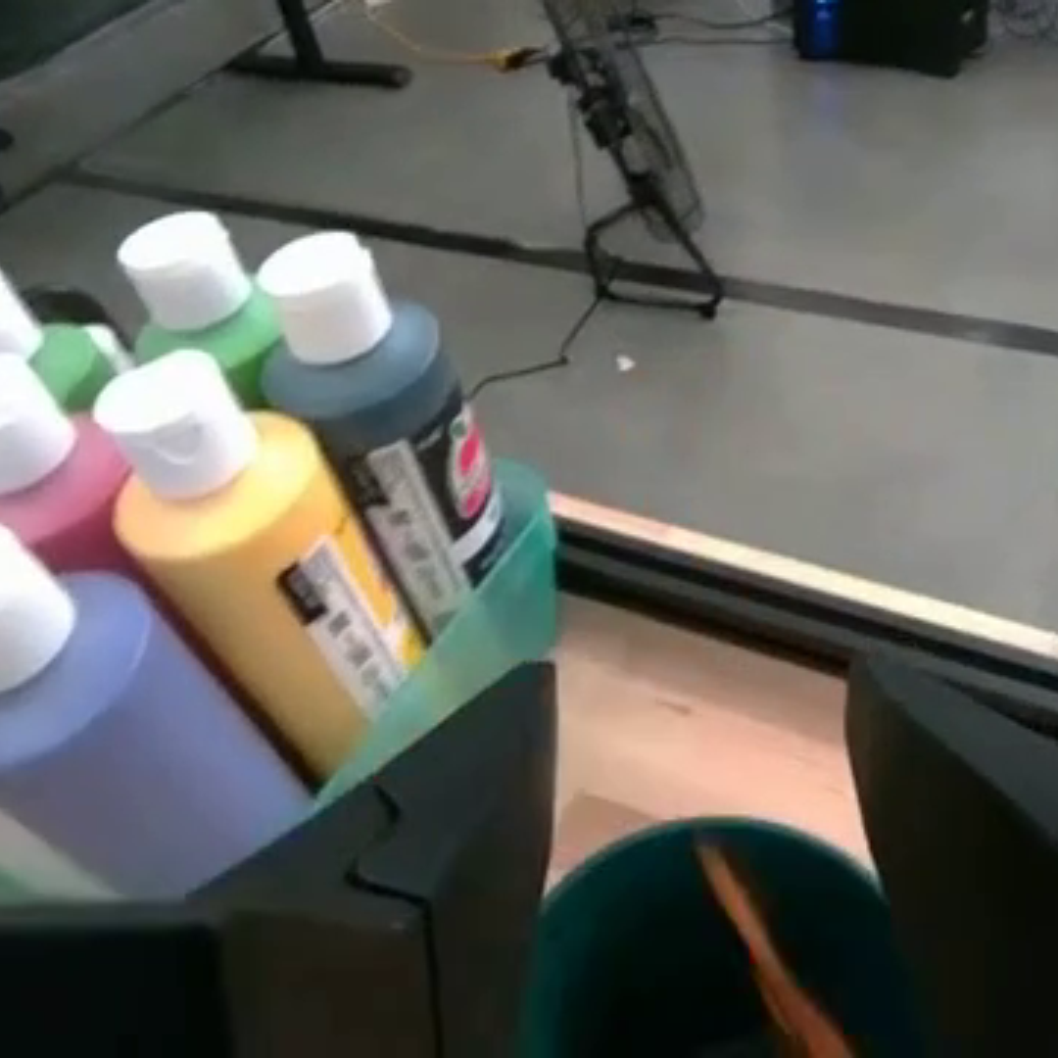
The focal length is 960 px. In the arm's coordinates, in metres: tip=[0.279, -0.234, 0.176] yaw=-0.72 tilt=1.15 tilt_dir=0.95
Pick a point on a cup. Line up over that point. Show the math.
Cup: at (683, 944)
Spot straight below the gripper: (798, 1026)
Error right in the picture: about -0.023 m
Error up in the picture: about 0.017 m
Picture right, in the arm's axes = (cos(yaw), sin(yaw)) = (cos(-0.72), sin(-0.72)) = (0.752, -0.659)
Picture up, in the arm's axes = (-sin(yaw), cos(yaw)) = (0.659, 0.752)
Move = error right * picture right + error up * picture up = -0.023 * (0.752, -0.659) + 0.017 * (0.659, 0.752) = (-0.006, 0.028) m
Goal = tip + move = (0.279, -0.234) + (-0.006, 0.028) = (0.273, -0.206) m
Distance to move = sqrt((-0.006)^2 + 0.028^2) = 0.029 m
Lined up before moving (within 0.02 m)? 0.029 >= 0.02, so no
